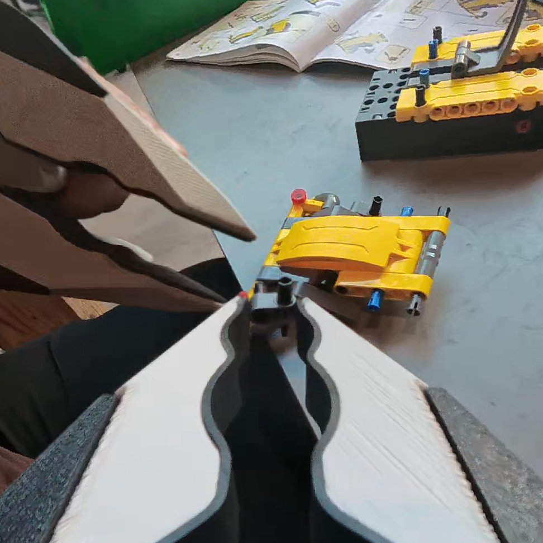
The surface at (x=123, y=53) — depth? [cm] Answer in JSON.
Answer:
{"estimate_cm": 53.8}
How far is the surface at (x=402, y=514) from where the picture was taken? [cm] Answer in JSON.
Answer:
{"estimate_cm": 6.4}
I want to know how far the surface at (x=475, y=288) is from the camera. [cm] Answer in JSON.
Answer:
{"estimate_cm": 19.2}
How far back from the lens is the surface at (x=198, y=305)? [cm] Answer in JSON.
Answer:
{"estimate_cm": 16.5}
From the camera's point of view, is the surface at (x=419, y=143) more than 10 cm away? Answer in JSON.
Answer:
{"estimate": true}
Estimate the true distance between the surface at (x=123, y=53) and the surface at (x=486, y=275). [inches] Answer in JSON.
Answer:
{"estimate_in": 19.0}
